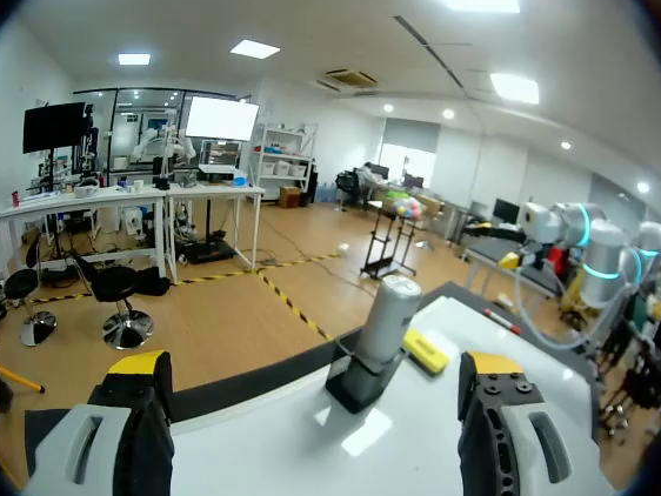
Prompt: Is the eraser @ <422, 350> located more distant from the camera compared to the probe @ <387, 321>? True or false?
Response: True

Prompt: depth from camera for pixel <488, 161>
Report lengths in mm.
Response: 3827 millimeters

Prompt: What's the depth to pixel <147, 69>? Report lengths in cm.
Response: 273.7 centimeters

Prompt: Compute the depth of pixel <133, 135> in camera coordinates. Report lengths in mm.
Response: 3503 millimeters

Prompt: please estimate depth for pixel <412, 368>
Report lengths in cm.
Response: 39.9 centimeters

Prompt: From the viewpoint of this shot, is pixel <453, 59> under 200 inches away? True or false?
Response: True

